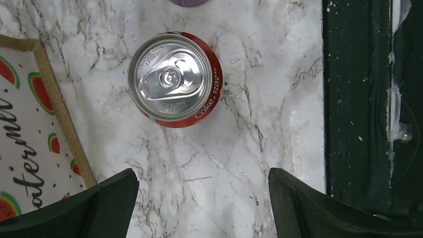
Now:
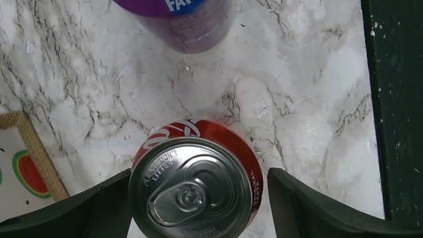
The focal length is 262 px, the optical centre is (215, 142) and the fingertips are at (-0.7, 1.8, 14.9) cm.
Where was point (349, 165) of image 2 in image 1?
[300, 113]
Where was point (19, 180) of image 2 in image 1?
[32, 92]
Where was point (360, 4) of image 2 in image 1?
out of view
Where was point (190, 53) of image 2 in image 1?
[185, 6]
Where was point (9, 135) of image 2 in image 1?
[26, 57]
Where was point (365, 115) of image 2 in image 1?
[316, 74]
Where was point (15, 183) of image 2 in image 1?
[29, 93]
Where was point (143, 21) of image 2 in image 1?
out of view
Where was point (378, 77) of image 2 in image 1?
[329, 45]
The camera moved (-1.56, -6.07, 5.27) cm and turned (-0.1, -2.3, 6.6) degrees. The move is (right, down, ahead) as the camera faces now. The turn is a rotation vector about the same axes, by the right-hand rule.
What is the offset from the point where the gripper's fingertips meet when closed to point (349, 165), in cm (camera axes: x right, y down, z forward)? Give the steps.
In image 1: (300, 113)
Lens distortion: small
Without the rotation = (300, 113) rotated by (0.1, 2.3, -6.6) degrees = (308, 102)
Shift in y = 102 - 165 = -63 px
Pixels from centre = 102 - 142 = -40 px
Depth = (focal length × move down - pixels from centre × move ahead) / shift = (262 × (-6.07) - (-40) × 5.27) / (-63) = (-1590.34 - (-210.8)) / (-63) = -1379.54 / (-63) = 21.9 cm
Right of the camera = (x - centre x) × depth / focal length = (349 - 215) × 21.9 / 262 = 11.2 cm
Down from the camera = (y - centre y) × depth / focal length = (165 - 142) × 21.9 / 262 = 1.9 cm
Offset = (right, down, depth) - fingertips = (11.2, 1.9, 21.9) - (-0.7, 1.8, 14.9) = (11.9, 0.1, 7.0) cm
Between the fingers? no
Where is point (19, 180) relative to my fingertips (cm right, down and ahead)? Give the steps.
In image 1: (32, 92)
Lens distortion: small
Without the rotation = (32, 92) rotated by (0.1, 2.3, -6.6) degrees = (43, 113)
Shift in y = 113 - 180 = -67 px
Pixels from centre = 113 - 142 = -29 px
Depth = (focal length × move down - pixels from centre × move ahead) / shift = (262 × (-6.07) - (-29) × 5.27) / (-67) = (-1590.34 - (-152.83)) / (-67) = -1437.51 / (-67) = 21.5 cm
Right of the camera ≈ -16.3 cm
Down from the camera ≈ 3.2 cm
Offset = (right, down, depth) - fingertips = (-16.3, 3.2, 21.5) - (-0.7, 1.8, 14.9) = (-15.6, 1.4, 6.6) cm
Between the fingers? no
